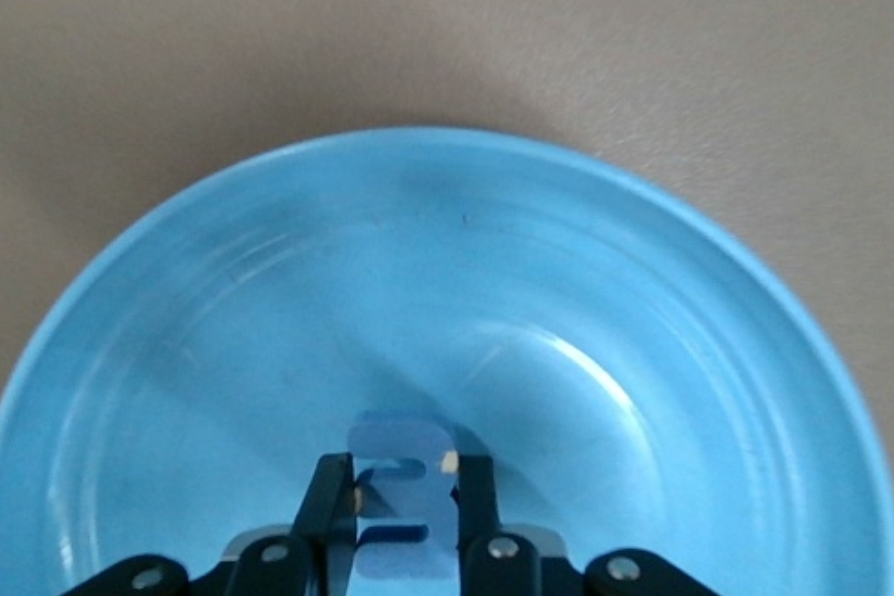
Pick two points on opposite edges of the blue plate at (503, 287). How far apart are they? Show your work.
Real size ≈ 17.7 cm
Edge pixels: (15, 370), (868, 418)
Apparent size = √((868 - 15)² + (418 - 370)²) = 854 px
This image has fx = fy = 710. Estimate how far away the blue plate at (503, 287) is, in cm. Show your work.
Depth = focal length × real size / apparent size = 710 × 17.7 / 854 = 14.7 cm
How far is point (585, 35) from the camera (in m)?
0.161
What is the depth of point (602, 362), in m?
0.164
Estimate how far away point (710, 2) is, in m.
0.159
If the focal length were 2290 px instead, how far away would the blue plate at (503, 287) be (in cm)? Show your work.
Depth = focal length × real size / apparent size = 2290 × 17.7 / 854 = 47.5 cm
